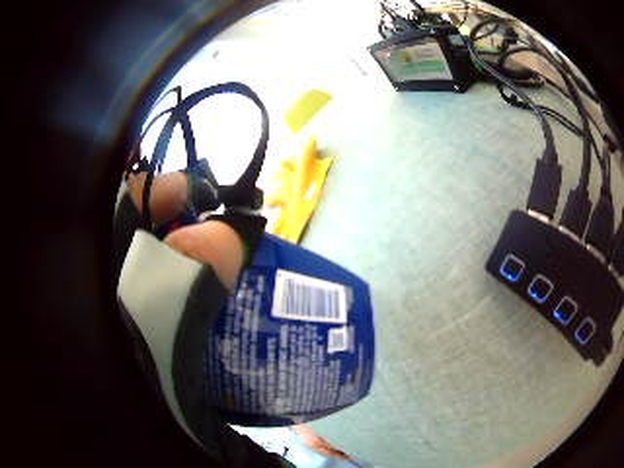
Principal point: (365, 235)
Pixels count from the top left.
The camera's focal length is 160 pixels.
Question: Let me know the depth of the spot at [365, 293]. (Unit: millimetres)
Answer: 126 mm

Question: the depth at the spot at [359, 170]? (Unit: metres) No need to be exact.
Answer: 0.20 m

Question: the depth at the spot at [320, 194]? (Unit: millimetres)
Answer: 238 mm

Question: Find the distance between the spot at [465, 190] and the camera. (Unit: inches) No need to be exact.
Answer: 4 in

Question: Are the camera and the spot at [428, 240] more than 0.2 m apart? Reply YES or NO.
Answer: NO

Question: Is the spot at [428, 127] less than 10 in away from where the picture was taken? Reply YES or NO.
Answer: YES

